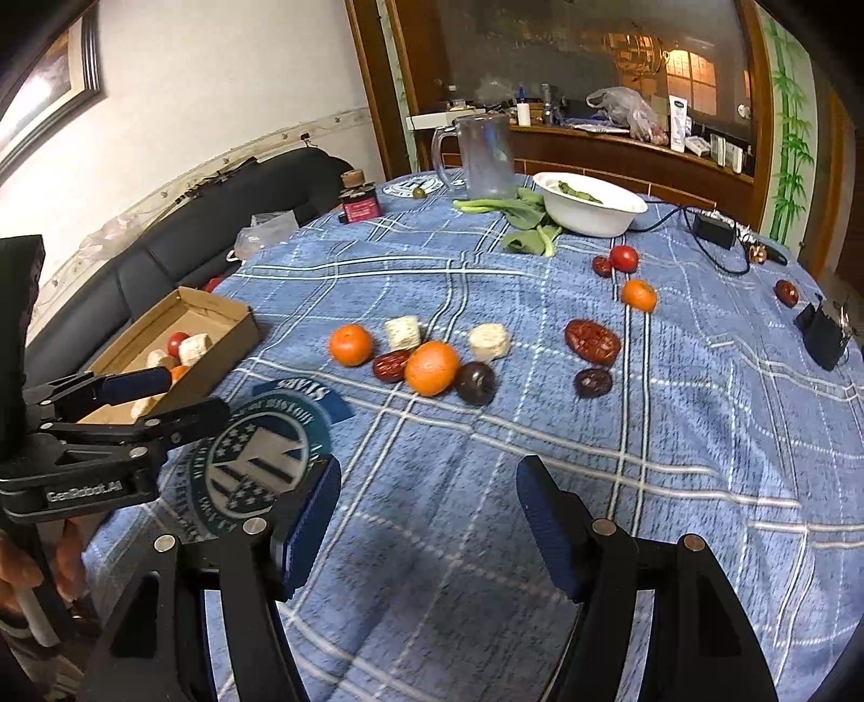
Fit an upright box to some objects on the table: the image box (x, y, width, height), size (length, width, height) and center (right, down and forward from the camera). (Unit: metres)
- dark brown round fruit: [455, 361, 42, 45]; [0.022, 0.020, 0.023]; [0.027, 0.023, 0.201] m

